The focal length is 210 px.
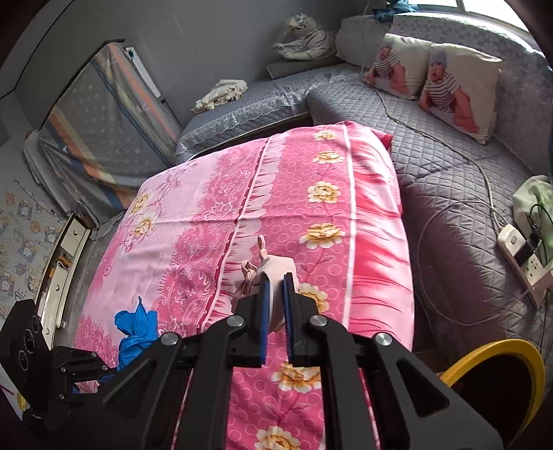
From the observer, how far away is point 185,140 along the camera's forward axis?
1.310m

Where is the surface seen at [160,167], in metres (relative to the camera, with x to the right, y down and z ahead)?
(-1.156, -0.573, 1.853)

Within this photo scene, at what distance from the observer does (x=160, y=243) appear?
15.97 inches

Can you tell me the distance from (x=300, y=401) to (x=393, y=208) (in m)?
0.301

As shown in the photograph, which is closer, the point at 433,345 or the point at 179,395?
the point at 179,395

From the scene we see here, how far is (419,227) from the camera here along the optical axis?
0.430 metres

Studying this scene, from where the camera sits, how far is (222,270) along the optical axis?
307 millimetres

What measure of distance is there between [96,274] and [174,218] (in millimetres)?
349

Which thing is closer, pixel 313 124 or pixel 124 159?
pixel 313 124

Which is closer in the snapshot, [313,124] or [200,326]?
[200,326]

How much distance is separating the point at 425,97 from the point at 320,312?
3.168ft

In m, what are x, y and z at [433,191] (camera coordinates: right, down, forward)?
(0.381, -0.082, 0.407)

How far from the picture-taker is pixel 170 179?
0.579 metres

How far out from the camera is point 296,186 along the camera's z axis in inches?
13.70

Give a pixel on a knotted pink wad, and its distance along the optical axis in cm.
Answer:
(272, 273), 12.7 cm

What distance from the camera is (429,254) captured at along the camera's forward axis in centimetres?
40.6

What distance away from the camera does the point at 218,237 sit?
0.352 metres

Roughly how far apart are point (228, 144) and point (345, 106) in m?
0.838
